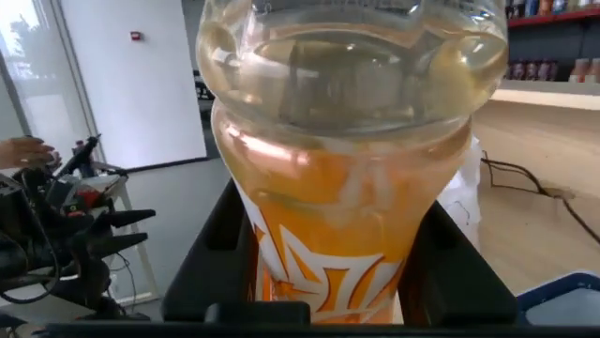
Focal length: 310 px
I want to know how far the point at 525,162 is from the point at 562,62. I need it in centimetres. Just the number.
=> 196.9
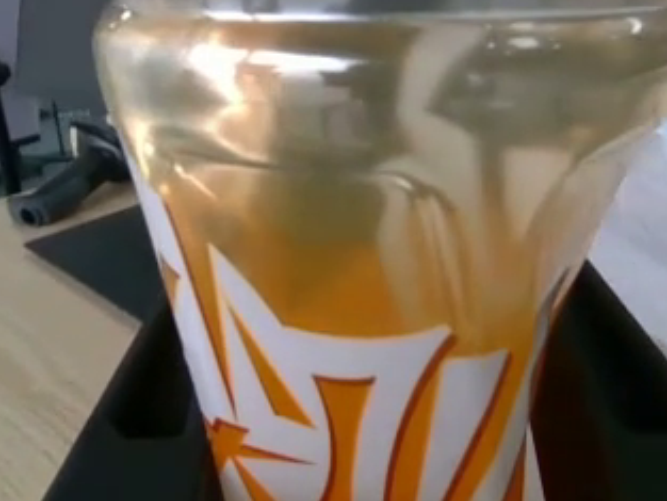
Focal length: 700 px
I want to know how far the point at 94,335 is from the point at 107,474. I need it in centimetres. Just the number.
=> 37.5
